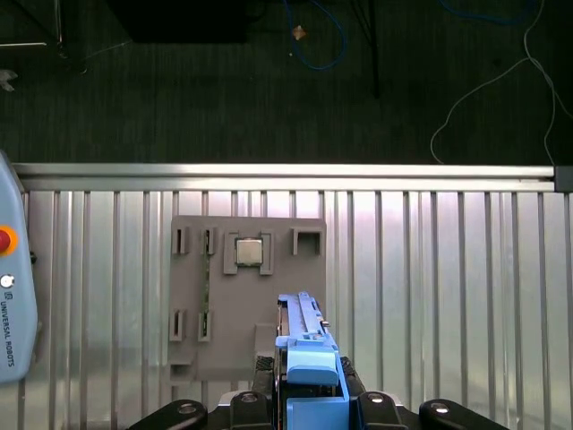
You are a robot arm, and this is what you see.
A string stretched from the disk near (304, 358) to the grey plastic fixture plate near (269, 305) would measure 354 millimetres.
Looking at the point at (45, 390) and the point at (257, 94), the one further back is the point at (257, 94).
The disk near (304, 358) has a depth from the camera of 122 millimetres.
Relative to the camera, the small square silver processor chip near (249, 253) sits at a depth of 458 millimetres.
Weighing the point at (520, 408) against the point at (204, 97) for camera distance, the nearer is the point at (520, 408).
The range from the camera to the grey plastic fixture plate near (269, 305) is 468 millimetres.
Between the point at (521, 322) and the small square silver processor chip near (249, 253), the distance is 394 millimetres.
